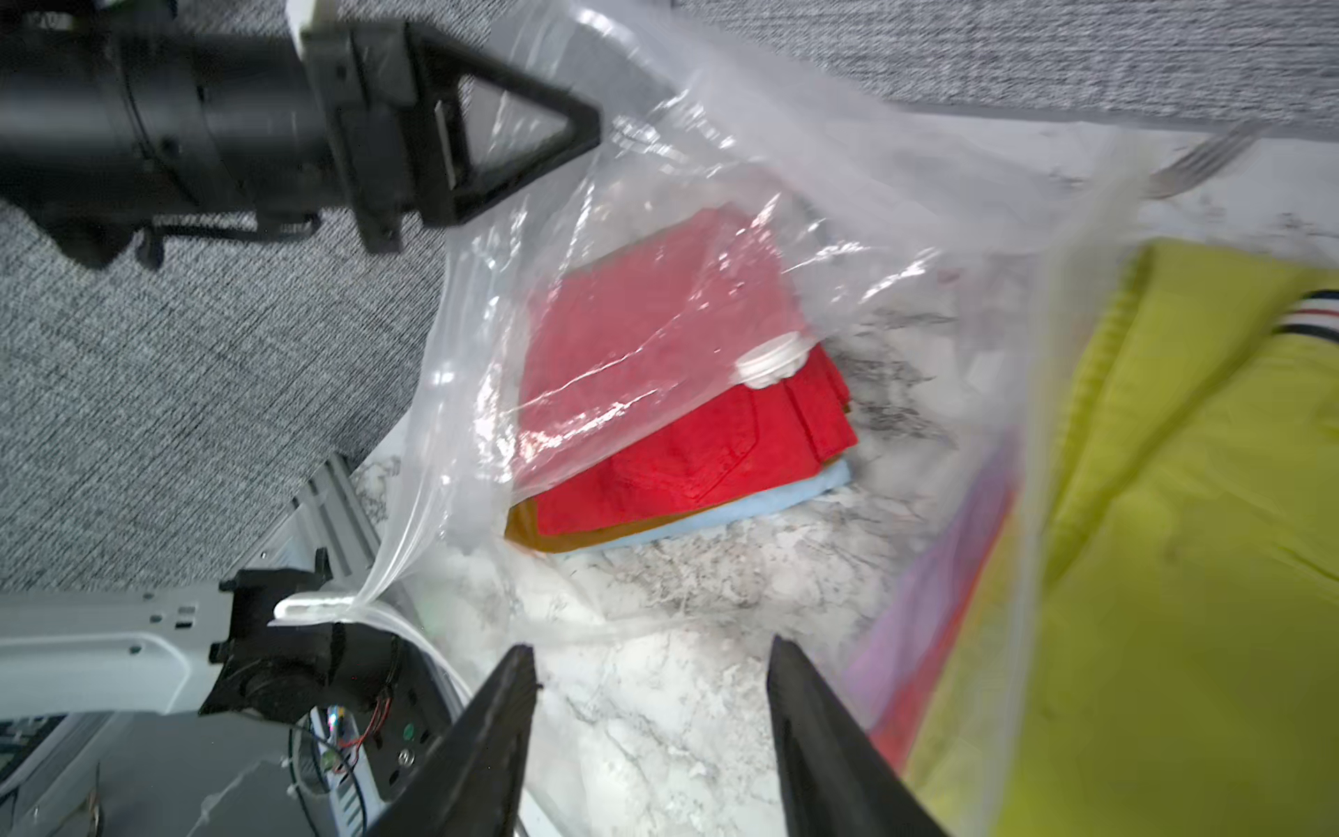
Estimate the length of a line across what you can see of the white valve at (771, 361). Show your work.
Physical size ≈ 4.4 cm
Edge pixels: (736, 377), (815, 343)
Size in pixels = √((815 − 736)² + (377 − 343)²) = 86 px
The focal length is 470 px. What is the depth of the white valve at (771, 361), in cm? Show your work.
Depth = focal length × physical size / size in pixels = 470 × 4.4 / 86 = 24.0 cm
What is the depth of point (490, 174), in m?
0.195
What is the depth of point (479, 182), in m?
0.194
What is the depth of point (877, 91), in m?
0.542
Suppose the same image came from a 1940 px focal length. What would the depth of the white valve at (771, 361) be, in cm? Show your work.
Depth = focal length × physical size / size in pixels = 1940 × 4.4 / 86 = 99.3 cm
